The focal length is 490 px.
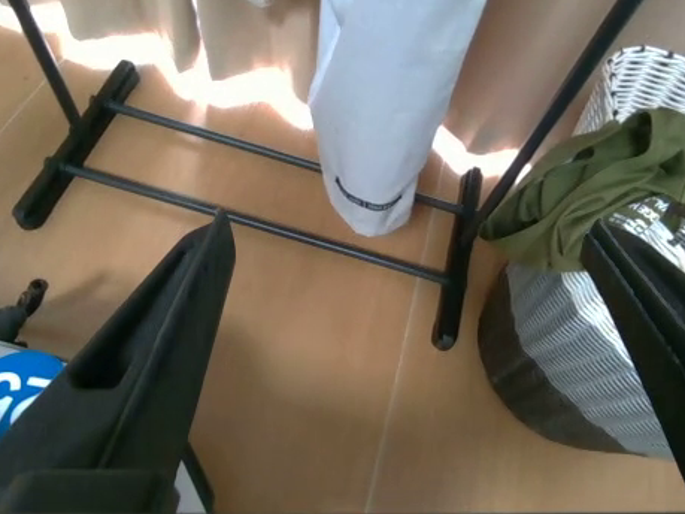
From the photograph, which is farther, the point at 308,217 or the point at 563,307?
the point at 308,217

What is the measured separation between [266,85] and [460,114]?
40.4 cm

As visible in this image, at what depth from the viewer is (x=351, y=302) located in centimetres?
85.4

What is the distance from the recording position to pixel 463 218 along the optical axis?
92.3 cm

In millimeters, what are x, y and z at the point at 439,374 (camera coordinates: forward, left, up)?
(822, -166, -199)

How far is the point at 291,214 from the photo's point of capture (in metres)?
0.90

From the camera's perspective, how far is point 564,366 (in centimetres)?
62.2

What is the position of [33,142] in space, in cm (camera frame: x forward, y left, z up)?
(88.4, 53.7, 20.0)

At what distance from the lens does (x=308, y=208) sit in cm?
90.3

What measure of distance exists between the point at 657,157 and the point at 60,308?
0.81m

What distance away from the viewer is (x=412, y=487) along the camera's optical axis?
29.25 inches

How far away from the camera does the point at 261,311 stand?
828 millimetres

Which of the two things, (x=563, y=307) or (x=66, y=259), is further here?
(x=66, y=259)

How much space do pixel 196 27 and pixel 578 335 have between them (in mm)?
894

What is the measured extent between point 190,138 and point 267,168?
6.13 inches

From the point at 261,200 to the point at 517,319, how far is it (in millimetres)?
488

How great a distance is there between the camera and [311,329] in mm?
827

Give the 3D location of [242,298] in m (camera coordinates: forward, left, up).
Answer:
(0.832, 0.166, -0.069)

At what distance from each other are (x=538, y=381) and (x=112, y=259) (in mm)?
695

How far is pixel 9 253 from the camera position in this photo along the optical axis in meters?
0.80
